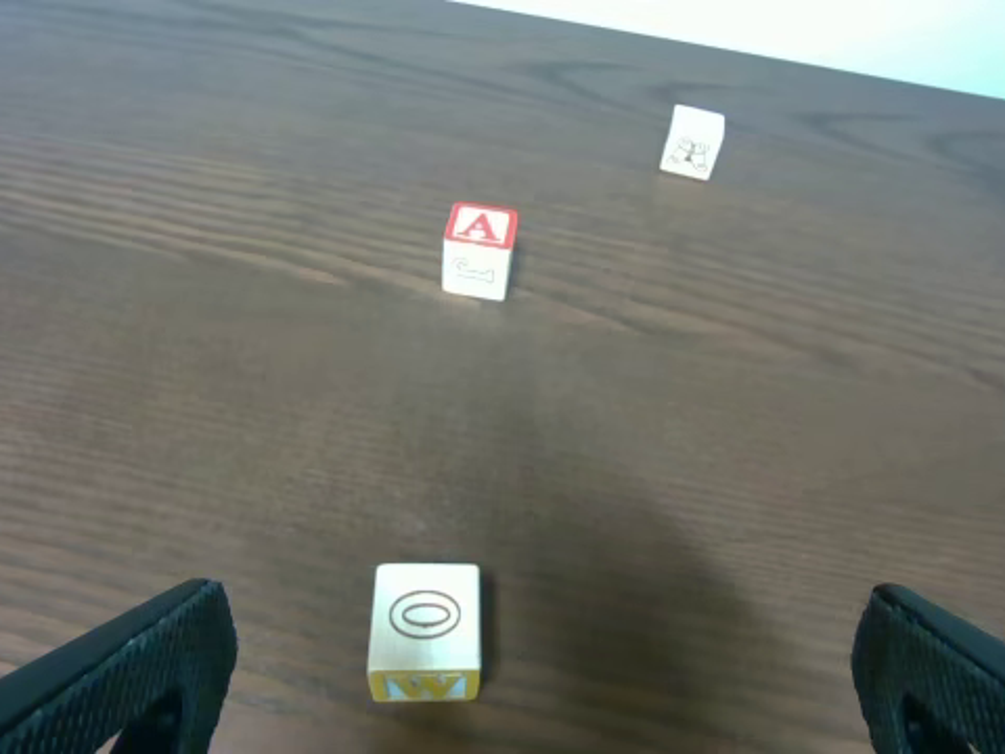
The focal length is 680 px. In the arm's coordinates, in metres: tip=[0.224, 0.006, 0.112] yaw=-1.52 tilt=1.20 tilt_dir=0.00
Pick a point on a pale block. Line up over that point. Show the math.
Pale block: pixel (694, 139)
Where the gripper would land: below the picture
Error right in the picture ≈ 0.101 m
Error up in the picture ≈ 0.329 m
Picture right, in the arm's axes = (cos(yaw), sin(yaw)) = (cos(-1.52), sin(-1.52)) = (0.051, -0.999)
Picture up, in the arm's axes = (-sin(yaw), cos(yaw)) = (0.999, 0.051)
Move = error right × picture right + error up × picture up = 0.101 × (0.051, -0.999) + 0.329 × (0.999, 0.051) = (0.334, -0.084) m
Goal = tip + move = (0.224, 0.006) + (0.334, -0.084) = (0.558, -0.078) m
Distance to move = √(0.334² + (-0.084)²) = 0.344 m
Lined up already (within 0.02 m)? 0.344 ≥ 0.02, so no
